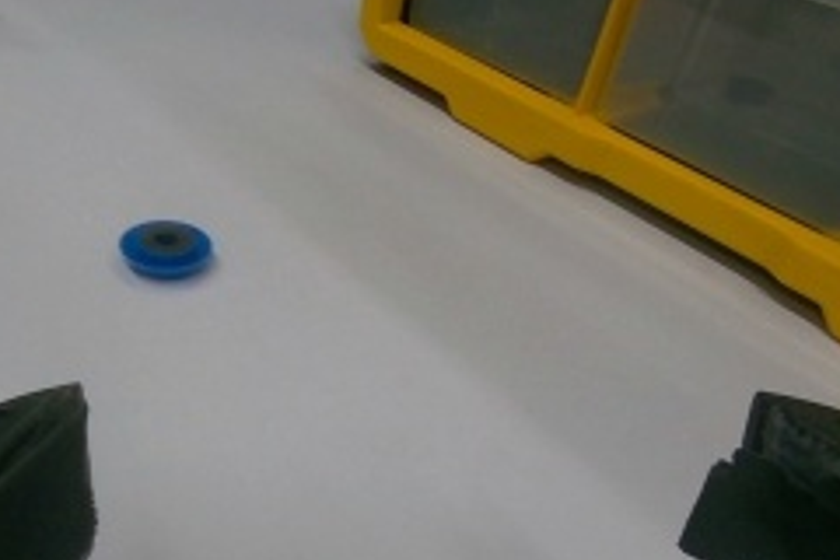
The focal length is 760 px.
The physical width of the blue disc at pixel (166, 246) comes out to 3 centimetres.
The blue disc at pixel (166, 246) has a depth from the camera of 24 centimetres.
